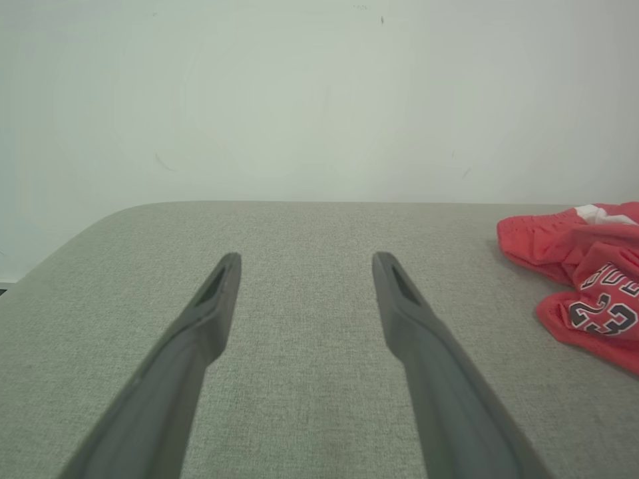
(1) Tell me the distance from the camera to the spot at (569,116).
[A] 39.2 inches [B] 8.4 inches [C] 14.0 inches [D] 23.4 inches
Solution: [D] 23.4 inches
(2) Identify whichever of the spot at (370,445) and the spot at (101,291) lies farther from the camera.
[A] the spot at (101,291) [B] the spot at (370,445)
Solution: [A] the spot at (101,291)
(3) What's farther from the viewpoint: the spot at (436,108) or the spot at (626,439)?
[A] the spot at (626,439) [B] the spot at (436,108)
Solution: [B] the spot at (436,108)
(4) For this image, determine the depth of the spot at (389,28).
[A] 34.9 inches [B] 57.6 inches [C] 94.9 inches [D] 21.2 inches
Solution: [D] 21.2 inches
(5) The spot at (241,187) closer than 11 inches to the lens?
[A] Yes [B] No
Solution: [B] No
